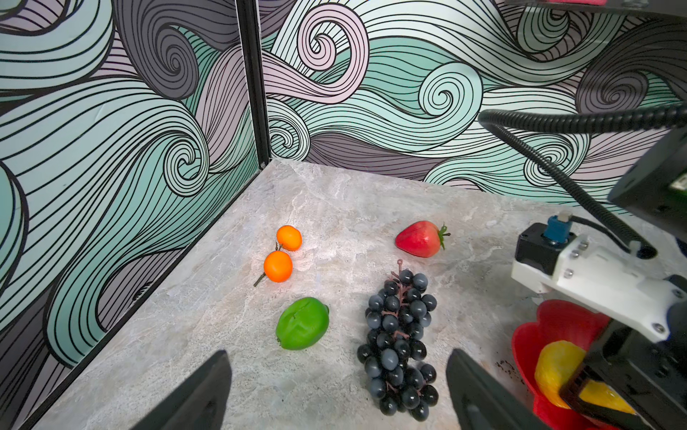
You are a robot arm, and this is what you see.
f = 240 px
Tell me the distance from the viewpoint to the dark fruit located at (428, 393). No need to be exact.
It's about 0.25 m away.
I'd like to know the width of the strawberry located at (420, 239). No need to be exact.
I'd say 0.07 m.
From the strawberry located at (420, 239), how far is the dark fruit located at (428, 393)? No need to be exact.
roughly 0.21 m
